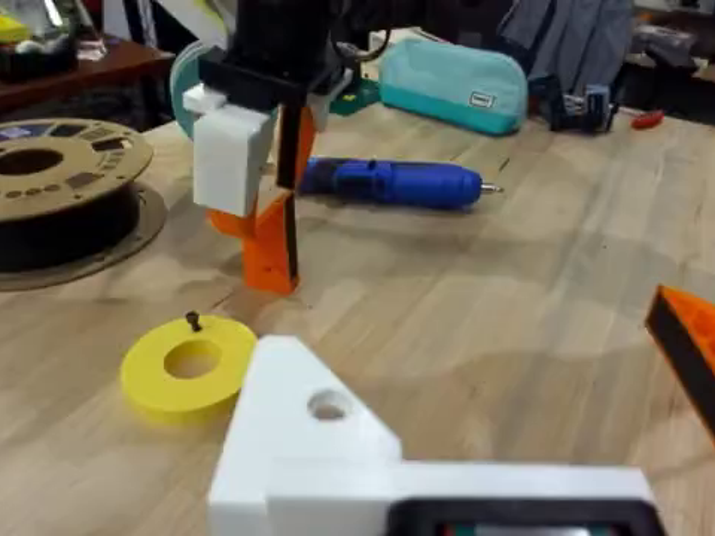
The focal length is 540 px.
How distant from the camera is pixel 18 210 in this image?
0.42 m

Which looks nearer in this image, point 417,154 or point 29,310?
point 29,310

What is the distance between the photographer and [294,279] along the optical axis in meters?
0.45

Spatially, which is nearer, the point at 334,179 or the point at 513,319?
the point at 513,319

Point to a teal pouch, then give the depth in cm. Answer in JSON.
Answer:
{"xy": [455, 82], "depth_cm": 75.5}

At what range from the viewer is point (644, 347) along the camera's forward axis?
40.6 centimetres

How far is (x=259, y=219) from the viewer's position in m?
0.42

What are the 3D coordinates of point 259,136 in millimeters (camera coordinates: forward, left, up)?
(331, 58, 79)

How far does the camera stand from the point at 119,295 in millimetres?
449

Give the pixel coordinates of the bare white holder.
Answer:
(306, 432)

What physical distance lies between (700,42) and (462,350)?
1929 mm

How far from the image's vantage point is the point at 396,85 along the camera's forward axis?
80.5 cm

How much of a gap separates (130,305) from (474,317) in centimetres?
27.2

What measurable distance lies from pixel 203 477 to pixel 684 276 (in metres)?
0.44

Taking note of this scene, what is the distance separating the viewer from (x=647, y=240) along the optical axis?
21.06 inches

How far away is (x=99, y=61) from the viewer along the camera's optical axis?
1.29 meters

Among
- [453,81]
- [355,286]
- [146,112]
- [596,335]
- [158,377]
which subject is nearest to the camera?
[158,377]

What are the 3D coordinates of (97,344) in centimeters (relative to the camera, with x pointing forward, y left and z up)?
(40.3, 18.5, -5.5)

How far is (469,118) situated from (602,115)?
191 mm
